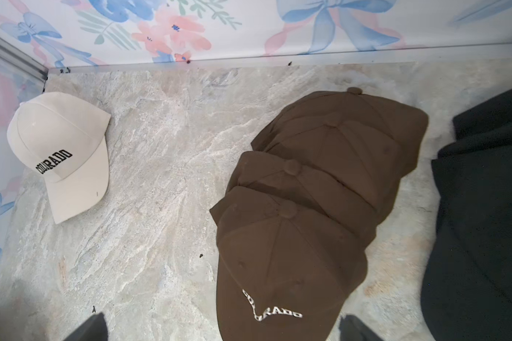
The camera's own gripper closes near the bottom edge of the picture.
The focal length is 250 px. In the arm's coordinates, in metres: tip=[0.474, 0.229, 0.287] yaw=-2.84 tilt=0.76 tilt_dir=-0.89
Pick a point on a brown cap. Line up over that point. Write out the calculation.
Brown cap: at (292, 262)
Going straight down, the gripper lands at: (278, 285)
Gap right in the picture ≈ 0.013 m
Gap up in the picture ≈ 0.019 m
Picture right, in the arm's axes = (cos(yaw), sin(yaw)) = (cos(-2.84), sin(-2.84)) = (-0.955, -0.297)
Picture up, in the arm's axes = (-sin(yaw), cos(yaw)) = (0.297, -0.955)
Move = gap right · picture right + gap up · picture up = 0.013 · (-0.955, -0.297) + 0.019 · (0.297, -0.955) = (-0.007, -0.022) m
Target = tip + move = (0.474, 0.229) + (-0.007, -0.022) = (0.467, 0.207) m
Distance to move = √((-0.007)² + (-0.022)²) = 0.023 m
Lined up before moving (within 0.02 m)? 0.023 ≥ 0.02, so no
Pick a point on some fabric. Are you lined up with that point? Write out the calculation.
Fabric: at (510, 267)
Going straight down, the gripper lands at: (278, 285)
Gap right in the picture ≈ 0.204 m
Gap up in the picture ≈ 0.017 m
Picture right, in the arm's axes = (cos(yaw), sin(yaw)) = (cos(-2.84), sin(-2.84)) = (-0.955, -0.297)
Picture up, in the arm's axes = (-sin(yaw), cos(yaw)) = (0.297, -0.955)
Move = gap right · picture right + gap up · picture up = 0.204 · (-0.955, -0.297) + 0.017 · (0.297, -0.955) = (-0.190, -0.077) m
Target = tip + move = (0.474, 0.229) + (-0.190, -0.077) = (0.284, 0.152) m
Distance to move = √((-0.190)² + (-0.077)²) = 0.205 m
Lined up (within 0.02 m)? 0.205 ≥ 0.02, so no
